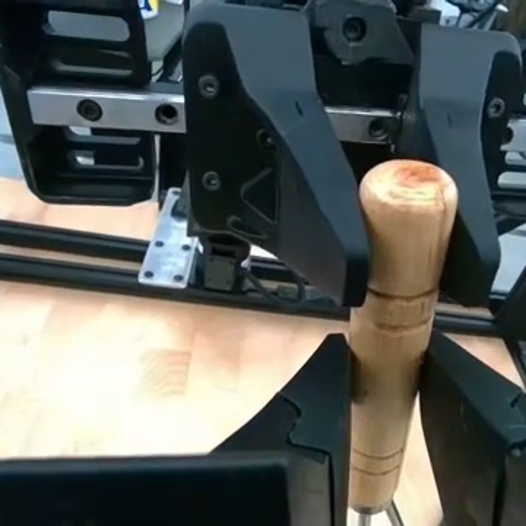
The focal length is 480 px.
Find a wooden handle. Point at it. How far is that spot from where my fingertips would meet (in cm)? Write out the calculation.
Where the fingertips would meet: at (378, 350), depth ≈ 11.0 cm
Wooden handle: at (387, 440), depth ≈ 10.3 cm
Forward = object depth - fingertip depth = 10.3 - 11.0 = -0.7 cm
Right of the fingertips ≈ 0.2 cm
Down from the fingertips ≈ 1.9 cm
Distance = √(forward² + right² + down²) = √((-0.7)² + 0.2² + 1.9²) = 2.0 cm
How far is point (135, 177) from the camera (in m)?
0.148
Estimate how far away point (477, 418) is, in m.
0.067
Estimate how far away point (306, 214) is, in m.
0.086
